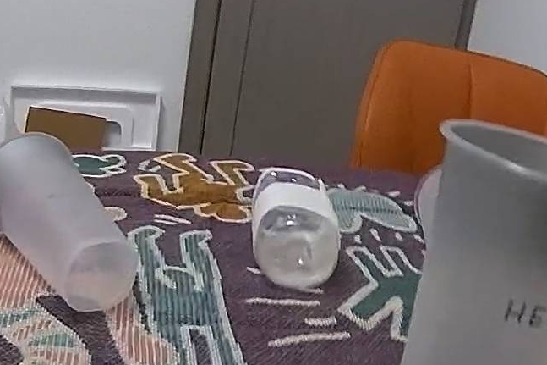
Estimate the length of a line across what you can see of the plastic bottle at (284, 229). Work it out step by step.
Real size ≈ 6.2 cm
Edge pixels: (252, 229), (337, 229)
Size in pixels = 337 − 252 = 85 px
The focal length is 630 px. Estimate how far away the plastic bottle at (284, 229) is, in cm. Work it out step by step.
Distance from the camera = focal length × real size / size in pixels = 630 × 6.2 / 85 = 46.0 cm
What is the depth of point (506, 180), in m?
0.19
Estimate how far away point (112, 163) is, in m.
0.65
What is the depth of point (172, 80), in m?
1.79
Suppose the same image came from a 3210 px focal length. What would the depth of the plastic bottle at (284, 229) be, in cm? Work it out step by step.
Distance from the camera = focal length × real size / size in pixels = 3210 × 6.2 / 85 = 234.1 cm
